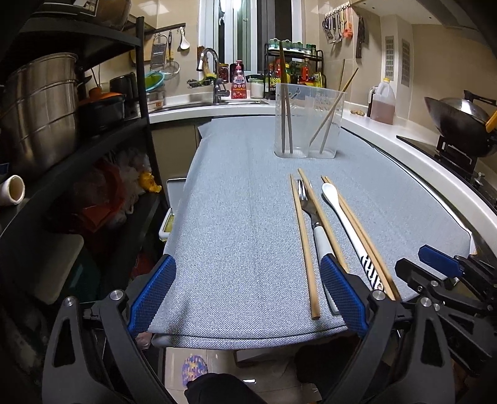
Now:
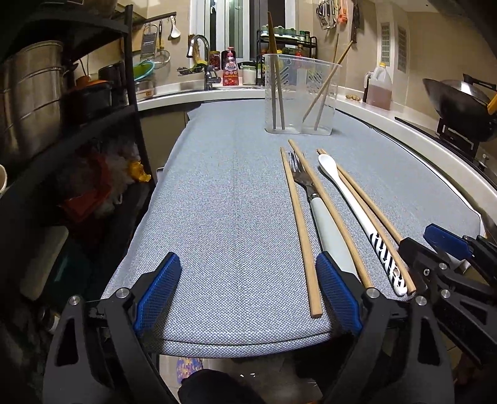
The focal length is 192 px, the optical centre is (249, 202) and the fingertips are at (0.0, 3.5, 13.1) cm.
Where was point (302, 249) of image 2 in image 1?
[306, 268]
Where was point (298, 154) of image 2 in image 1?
[305, 183]
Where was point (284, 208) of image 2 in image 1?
[292, 234]
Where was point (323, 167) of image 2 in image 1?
[325, 195]
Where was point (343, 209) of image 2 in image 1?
[340, 235]
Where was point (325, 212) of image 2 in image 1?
[324, 239]
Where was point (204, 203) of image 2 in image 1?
[227, 228]
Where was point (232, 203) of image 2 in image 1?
[250, 229]
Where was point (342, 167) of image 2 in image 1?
[342, 195]
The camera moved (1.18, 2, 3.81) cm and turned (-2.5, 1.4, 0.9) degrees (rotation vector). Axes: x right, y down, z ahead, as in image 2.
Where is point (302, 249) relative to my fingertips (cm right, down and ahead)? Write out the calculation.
Same point in image 1: (306, 268)
Lens distortion: small
Without the rotation = (306, 268) rotated by (2.5, -1.4, -0.9) degrees = (301, 258)
Shift in y = 258 − 249 = 9 px, too small to triangulate
Depth by eye ≈ 12.7 cm
Right of the camera ≈ 3.7 cm
Down from the camera ≈ 3.3 cm
From the fingertips = (right, down, depth) − fingertips = (3.7, 3.3, 12.7) − (0.0, 3.5, 13.1) = (3.7, -0.2, -0.4) cm
Between the fingers? maybe
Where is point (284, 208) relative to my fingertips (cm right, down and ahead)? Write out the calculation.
Same point in image 1: (292, 234)
Lens distortion: small
Without the rotation = (292, 234) rotated by (2.5, -1.4, -0.9) degrees = (287, 225)
Shift in y = 225 − 208 = 17 px
Pixels from centre = 225 − 202 = 23 px
Depth = (focal length × move down − pixels from centre × move ahead) ÷ shift = (192 × 2 − 23 × 3.81) ÷ 17 = (384 − 87.63) ÷ 17 = 296.37 ÷ 17 = 17.4 cm
Right of the camera = (x − centre x) × depth ÷ focal length = (284 − 249) × 17.4 ÷ 192 = 3.2 cm
Down from the camera = (y − centre y) × depth ÷ focal length = (208 − 202) × 17.4 ÷ 192 = 0.5 cm
From the fingertips = (right, down, depth) − fingertips = (3.2, 0.5, 17.4) − (0.0, 3.5, 13.1) = (3.2, -3.0, 4.3) cm
Between the fingers? no
